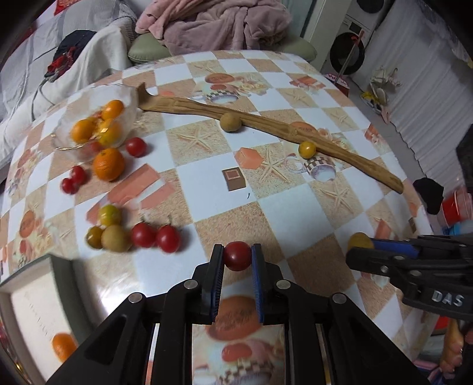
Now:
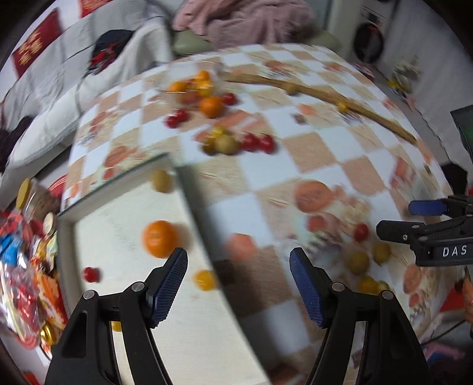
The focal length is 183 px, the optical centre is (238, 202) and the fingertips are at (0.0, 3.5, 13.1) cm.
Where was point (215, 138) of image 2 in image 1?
[101, 227]
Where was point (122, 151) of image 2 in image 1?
[31, 219]
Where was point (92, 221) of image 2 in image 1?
[20, 299]
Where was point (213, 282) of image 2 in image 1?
out of view
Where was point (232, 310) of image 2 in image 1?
out of view
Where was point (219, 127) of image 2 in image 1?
[109, 207]
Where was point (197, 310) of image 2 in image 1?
out of view
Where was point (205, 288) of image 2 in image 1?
out of view
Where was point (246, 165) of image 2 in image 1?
[140, 271]
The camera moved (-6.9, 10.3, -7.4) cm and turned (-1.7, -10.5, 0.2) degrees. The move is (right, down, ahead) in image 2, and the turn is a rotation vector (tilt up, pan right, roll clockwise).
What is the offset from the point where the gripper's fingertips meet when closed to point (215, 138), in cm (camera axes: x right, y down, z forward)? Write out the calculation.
Same point in image 1: (101, 227)
Lens distortion: too large to triangulate
Estimated depth ≈ 22.7 cm
Right of the camera ≈ -3.0 cm
Down from the camera ≈ -8.3 cm
From the fingertips = (right, down, depth) - fingertips = (-3.0, -8.3, 22.7) - (0.0, 3.5, 13.1) = (-3.0, -11.8, 9.6) cm
Is that point where the fingertips would close? no
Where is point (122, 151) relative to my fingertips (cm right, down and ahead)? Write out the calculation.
Same point in image 1: (31, 219)
Lens distortion: too large to triangulate
Estimated depth ≈ 24.8 cm
Right of the camera ≈ -19.0 cm
Down from the camera ≈ -8.3 cm
From the fingertips = (right, down, depth) - fingertips = (-19.0, -8.3, 24.8) - (0.0, 3.5, 13.1) = (-19.0, -11.8, 11.7) cm
Is that point where the fingertips would close? no
